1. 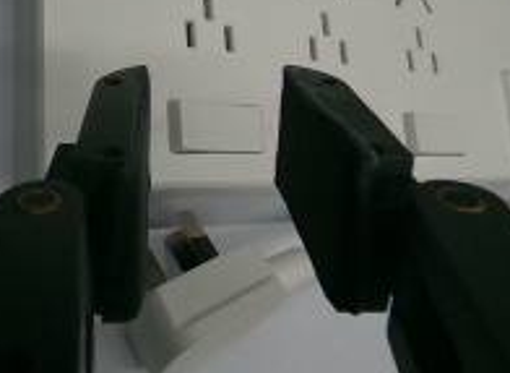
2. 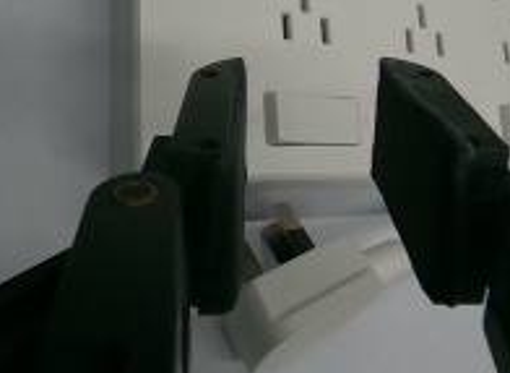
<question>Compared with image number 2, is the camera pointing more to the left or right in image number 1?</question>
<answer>Right.</answer>
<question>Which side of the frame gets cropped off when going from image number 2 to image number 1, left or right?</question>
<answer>Left.</answer>
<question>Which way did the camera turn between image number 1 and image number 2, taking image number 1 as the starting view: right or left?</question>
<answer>Left.</answer>
